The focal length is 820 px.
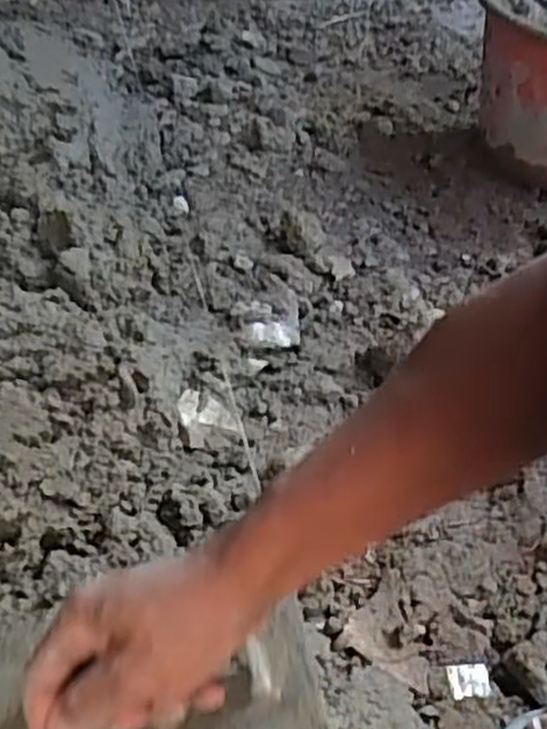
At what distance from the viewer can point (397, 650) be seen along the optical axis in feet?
1.832

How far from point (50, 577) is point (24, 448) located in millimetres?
96

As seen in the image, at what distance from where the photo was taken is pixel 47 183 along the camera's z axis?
2.719 feet

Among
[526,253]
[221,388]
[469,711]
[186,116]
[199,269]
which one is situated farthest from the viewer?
[186,116]

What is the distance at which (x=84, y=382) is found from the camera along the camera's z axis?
0.615 m

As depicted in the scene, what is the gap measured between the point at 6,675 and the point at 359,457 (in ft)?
0.816

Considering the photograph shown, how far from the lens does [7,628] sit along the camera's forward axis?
51.5cm

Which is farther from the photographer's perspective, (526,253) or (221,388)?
(526,253)

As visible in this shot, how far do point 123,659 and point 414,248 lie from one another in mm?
639

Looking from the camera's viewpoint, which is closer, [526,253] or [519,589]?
[519,589]

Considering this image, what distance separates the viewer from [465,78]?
3.929ft

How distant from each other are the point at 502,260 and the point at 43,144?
0.506 metres

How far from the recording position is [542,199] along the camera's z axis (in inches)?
39.14

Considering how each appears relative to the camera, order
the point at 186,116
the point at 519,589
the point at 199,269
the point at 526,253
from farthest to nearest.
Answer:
the point at 186,116, the point at 526,253, the point at 199,269, the point at 519,589

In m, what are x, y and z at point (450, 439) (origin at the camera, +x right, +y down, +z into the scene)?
(0.085, 0.036, 0.391)

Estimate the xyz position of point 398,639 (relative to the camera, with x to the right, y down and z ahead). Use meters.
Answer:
(0.088, 0.193, 0.566)

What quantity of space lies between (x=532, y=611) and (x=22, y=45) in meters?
0.762

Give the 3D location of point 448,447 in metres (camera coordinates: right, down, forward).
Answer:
(0.085, 0.040, 0.392)

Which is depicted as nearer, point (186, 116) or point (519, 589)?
point (519, 589)

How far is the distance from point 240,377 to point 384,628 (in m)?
0.262

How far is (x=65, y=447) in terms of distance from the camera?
1.941ft

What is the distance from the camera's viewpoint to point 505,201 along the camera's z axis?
989mm

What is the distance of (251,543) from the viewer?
400 millimetres
